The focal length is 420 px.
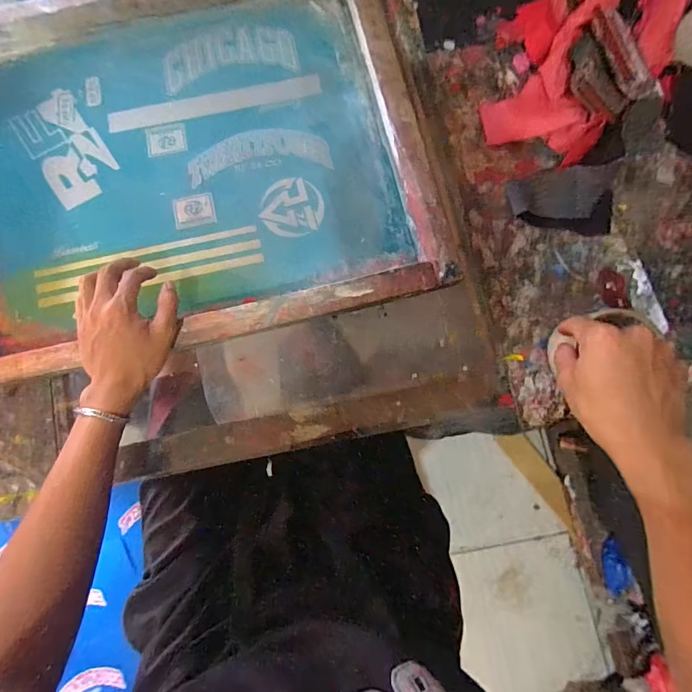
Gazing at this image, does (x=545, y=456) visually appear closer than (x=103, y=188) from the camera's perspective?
No

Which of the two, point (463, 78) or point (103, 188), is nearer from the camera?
point (103, 188)

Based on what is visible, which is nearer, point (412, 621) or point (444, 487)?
point (412, 621)

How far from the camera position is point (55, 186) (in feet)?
1.492

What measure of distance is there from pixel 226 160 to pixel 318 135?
0.379 ft

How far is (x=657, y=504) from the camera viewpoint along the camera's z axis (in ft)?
1.106

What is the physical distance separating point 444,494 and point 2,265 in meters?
0.953

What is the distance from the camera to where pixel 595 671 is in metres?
1.017

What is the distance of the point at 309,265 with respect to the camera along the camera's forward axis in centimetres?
48.0

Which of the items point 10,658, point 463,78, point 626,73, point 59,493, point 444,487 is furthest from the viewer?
point 444,487

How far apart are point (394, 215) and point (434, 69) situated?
0.196 metres

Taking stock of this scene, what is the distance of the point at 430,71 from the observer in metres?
0.511

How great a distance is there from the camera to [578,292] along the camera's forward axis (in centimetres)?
49.3

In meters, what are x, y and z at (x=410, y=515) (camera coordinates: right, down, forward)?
(0.070, 0.193, 0.515)

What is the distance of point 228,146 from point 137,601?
1.744ft

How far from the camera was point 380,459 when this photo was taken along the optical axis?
0.520m

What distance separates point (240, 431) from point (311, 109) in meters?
0.389

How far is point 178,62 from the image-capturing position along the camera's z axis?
483 mm

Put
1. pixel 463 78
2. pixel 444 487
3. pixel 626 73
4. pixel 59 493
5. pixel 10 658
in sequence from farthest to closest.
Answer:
pixel 444 487 > pixel 463 78 > pixel 626 73 > pixel 59 493 > pixel 10 658

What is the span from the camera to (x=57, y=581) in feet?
1.058

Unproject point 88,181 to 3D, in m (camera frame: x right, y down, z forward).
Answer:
(-0.311, -0.198, 0.461)

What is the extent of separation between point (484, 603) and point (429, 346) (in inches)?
32.63

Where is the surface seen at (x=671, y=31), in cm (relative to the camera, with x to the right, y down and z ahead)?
(37.7, -37.0, 51.5)
